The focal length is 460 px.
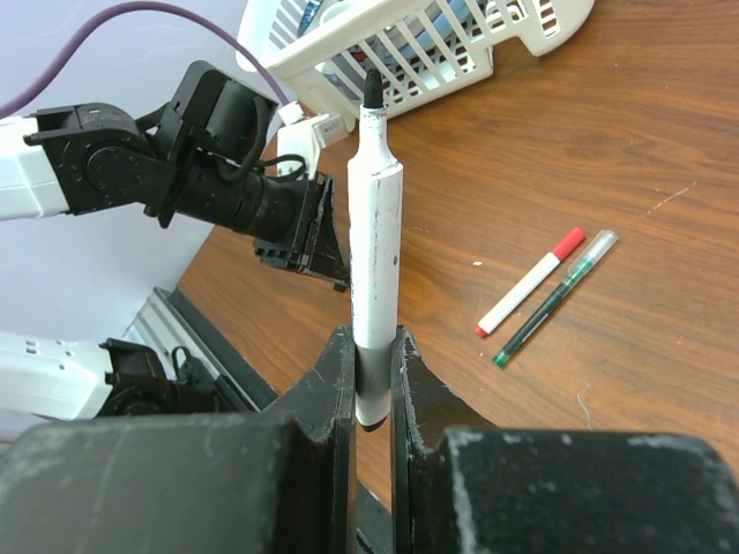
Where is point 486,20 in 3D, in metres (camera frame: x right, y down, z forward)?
(0.106, -0.258, 0.440)

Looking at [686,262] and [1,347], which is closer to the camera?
[686,262]

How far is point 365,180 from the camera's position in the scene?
0.098 meters

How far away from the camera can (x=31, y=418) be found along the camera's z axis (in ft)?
2.240

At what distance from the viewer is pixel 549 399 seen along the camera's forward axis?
34.7 centimetres

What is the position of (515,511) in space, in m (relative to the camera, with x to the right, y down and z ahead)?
(0.009, 0.015, 0.031)

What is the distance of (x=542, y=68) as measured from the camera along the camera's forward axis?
47.7 centimetres

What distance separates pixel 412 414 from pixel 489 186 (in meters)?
0.409

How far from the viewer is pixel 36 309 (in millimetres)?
640

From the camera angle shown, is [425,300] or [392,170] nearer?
[392,170]

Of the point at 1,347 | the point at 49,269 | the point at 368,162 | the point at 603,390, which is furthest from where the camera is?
the point at 49,269

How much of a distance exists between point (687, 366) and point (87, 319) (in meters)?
0.761

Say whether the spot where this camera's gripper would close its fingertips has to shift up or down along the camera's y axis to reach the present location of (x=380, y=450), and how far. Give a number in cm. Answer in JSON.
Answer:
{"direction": "down", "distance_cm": 13.3}

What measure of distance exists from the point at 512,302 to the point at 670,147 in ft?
0.596

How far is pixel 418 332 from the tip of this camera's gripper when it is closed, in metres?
0.290

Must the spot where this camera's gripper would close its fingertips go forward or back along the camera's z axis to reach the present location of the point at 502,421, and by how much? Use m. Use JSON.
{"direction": "forward", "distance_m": 0.210}

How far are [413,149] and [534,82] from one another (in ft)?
0.483

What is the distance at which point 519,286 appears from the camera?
1.278 ft

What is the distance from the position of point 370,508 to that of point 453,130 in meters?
0.400

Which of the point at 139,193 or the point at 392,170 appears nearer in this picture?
the point at 392,170

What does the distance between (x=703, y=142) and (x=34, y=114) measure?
50.0 cm

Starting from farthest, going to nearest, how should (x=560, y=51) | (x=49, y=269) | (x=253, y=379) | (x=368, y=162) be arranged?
(x=49, y=269) > (x=253, y=379) > (x=560, y=51) > (x=368, y=162)

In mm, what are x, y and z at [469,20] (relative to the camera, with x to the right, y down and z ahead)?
(93, -272, 463)

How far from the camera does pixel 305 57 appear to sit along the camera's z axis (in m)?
0.465

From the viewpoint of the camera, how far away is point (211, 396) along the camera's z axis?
0.531 meters

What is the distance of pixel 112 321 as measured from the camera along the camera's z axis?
0.717 m

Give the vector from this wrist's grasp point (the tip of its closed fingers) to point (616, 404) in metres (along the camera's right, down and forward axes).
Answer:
(0.171, 0.068, 0.172)
